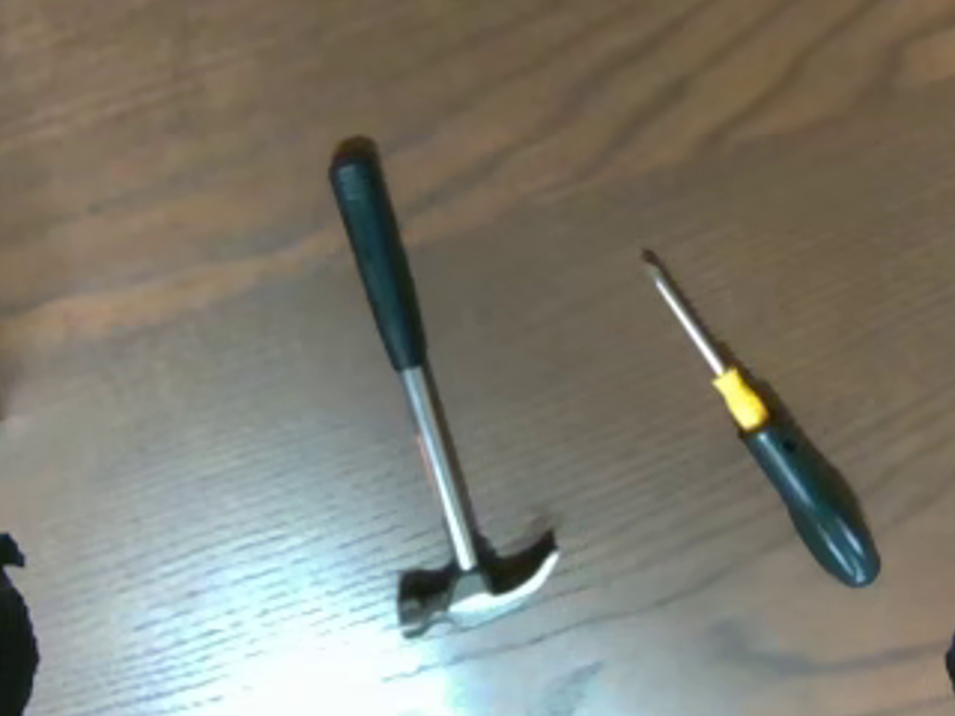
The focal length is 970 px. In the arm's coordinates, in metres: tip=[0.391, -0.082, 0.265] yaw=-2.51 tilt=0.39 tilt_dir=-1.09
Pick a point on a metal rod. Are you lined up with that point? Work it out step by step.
Metal rod: at (422, 398)
Spot straight below the gripper: (442, 348)
Offset right in the picture ≈ -0.008 m
Offset up in the picture ≈ -0.019 m
Picture right, in the arm's axes = (cos(yaw), sin(yaw)) = (cos(-2.51), sin(-2.51)) = (-0.807, -0.590)
Picture up, in the arm's axes = (-sin(yaw), cos(yaw)) = (0.590, -0.807)
Move = offset right × picture right + offset up × picture up = -0.008 × (-0.807, -0.590) + (-0.019) × (0.590, -0.807) = (-0.005, 0.020) m
New position = tip + move = (0.391, -0.082) + (-0.005, 0.020) = (0.386, -0.062) m
Distance to move = √((-0.005)² + 0.020²) = 0.021 m
Lined up (within 0.02 m)? 0.021 ≥ 0.02, so no
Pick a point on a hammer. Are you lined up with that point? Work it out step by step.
Hammer: at (464, 592)
Spot straight below the gripper: (442, 348)
Offset right in the picture ≈ 0.009 m
Offset up in the picture ≈ -0.095 m
Picture right, in the arm's axes = (cos(yaw), sin(yaw)) = (cos(-2.51), sin(-2.51)) = (-0.807, -0.590)
Picture up, in the arm's axes = (-sin(yaw), cos(yaw)) = (0.590, -0.807)
Move = offset right × picture right + offset up × picture up = 0.009 × (-0.807, -0.590) + (-0.095) × (0.590, -0.807) = (-0.063, 0.071) m
New position = tip + move = (0.391, -0.082) + (-0.063, 0.071) = (0.328, -0.011) m
Distance to move = √((-0.063)² + 0.071²) = 0.095 m
Lined up (within 0.02 m)? 0.095 ≥ 0.02, so no
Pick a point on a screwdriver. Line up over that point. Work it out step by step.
Screwdriver: at (813, 493)
Spot straight below the gripper: (442, 348)
Offset right in the picture ≈ 0.141 m
Offset up in the picture ≈ -0.055 m
Picture right, in the arm's axes = (cos(yaw), sin(yaw)) = (cos(-2.51), sin(-2.51)) = (-0.807, -0.590)
Picture up, in the arm's axes = (-sin(yaw), cos(yaw)) = (0.590, -0.807)
Move = offset right × picture right + offset up × picture up = 0.141 × (-0.807, -0.590) + (-0.055) × (0.590, -0.807) = (-0.146, -0.039) m
New position = tip + move = (0.391, -0.082) + (-0.146, -0.039) = (0.245, -0.121) m
Distance to move = √((-0.146)² + (-0.039)²) = 0.151 m
Lined up to begin with (within 0.02 m)? 0.151 ≥ 0.02, so no
